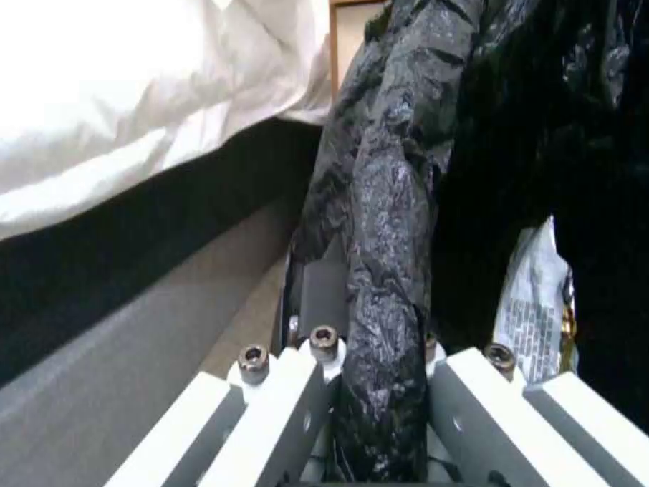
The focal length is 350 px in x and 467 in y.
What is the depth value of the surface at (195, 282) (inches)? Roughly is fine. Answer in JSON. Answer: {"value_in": 21}
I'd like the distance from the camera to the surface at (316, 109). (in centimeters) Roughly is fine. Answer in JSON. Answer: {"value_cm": 62}
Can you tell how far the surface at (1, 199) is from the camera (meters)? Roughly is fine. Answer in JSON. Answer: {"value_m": 0.27}
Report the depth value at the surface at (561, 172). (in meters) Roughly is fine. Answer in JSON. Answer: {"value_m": 0.19}
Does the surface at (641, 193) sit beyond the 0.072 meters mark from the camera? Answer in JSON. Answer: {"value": true}
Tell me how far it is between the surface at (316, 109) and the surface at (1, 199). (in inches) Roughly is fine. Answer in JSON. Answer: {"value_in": 18}
